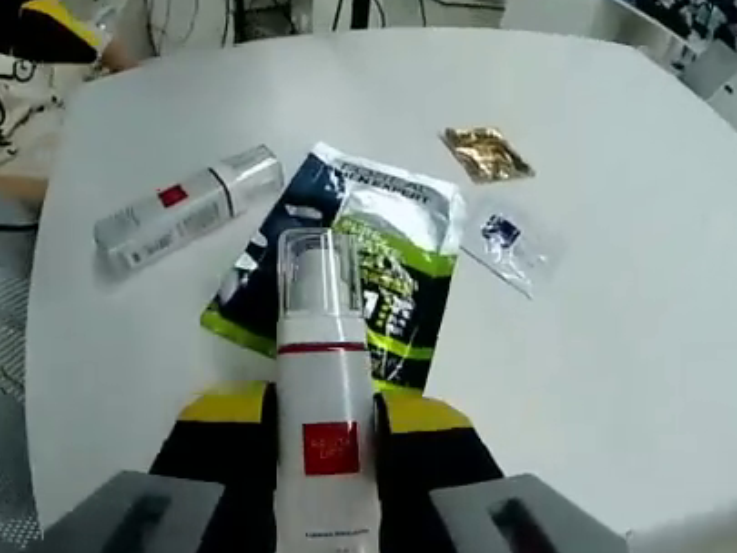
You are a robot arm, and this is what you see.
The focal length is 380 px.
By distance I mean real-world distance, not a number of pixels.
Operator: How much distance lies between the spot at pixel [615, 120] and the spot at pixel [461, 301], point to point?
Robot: Straight line: 38 centimetres.
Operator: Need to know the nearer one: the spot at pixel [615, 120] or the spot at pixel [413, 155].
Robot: That would be the spot at pixel [413, 155].
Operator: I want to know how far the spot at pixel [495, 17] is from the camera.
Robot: Looks like 279 centimetres.
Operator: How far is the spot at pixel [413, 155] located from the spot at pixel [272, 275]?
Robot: Roughly 15 centimetres.
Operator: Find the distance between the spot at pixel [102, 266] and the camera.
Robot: Estimated at 20 centimetres.
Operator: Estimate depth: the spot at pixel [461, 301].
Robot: The camera is 22 centimetres from the spot at pixel [461, 301].
